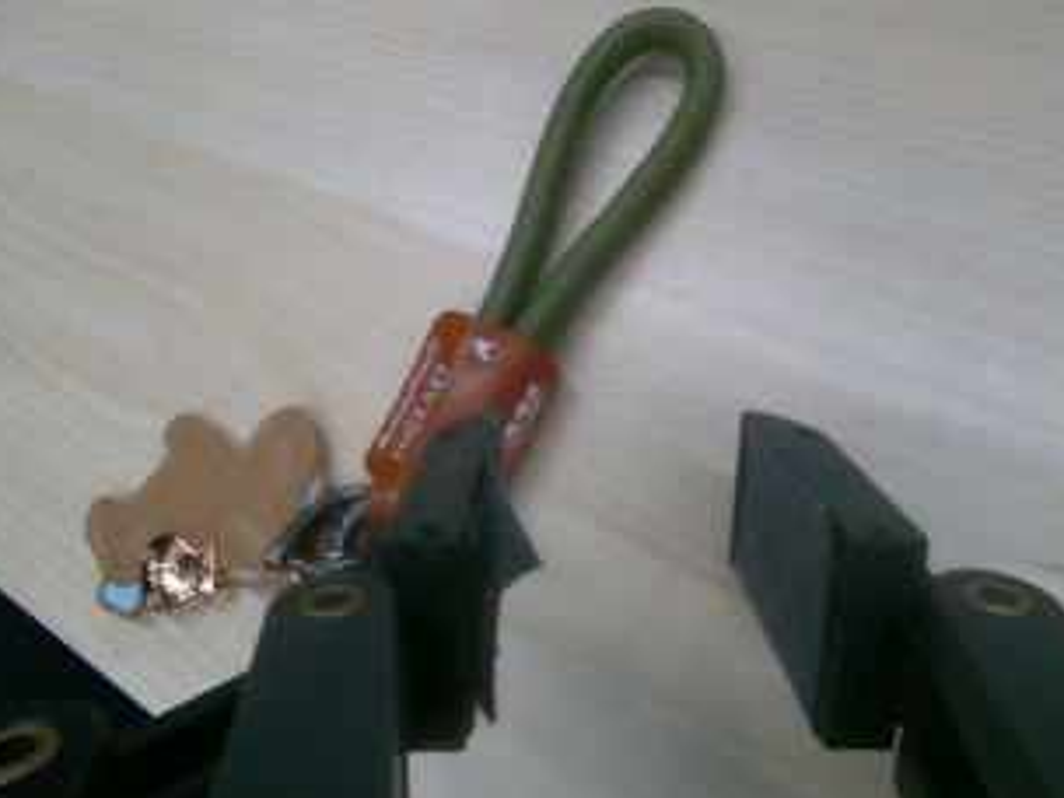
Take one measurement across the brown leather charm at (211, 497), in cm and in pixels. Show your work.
Physical size ≈ 5.7 cm
Opposite edges: (108, 607), (296, 409)
Apparent size = √((296 - 108)² + (607 - 409)²) = 273 px
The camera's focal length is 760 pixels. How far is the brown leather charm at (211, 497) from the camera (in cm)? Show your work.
Depth = focal length × physical size / apparent size = 760 × 5.7 / 273 = 15.9 cm
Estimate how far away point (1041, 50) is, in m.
0.127
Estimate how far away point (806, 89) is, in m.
0.138
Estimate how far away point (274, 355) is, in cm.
15.9
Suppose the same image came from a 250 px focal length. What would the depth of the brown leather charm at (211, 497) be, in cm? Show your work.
Depth = focal length × physical size / apparent size = 250 × 5.7 / 273 = 5.2 cm
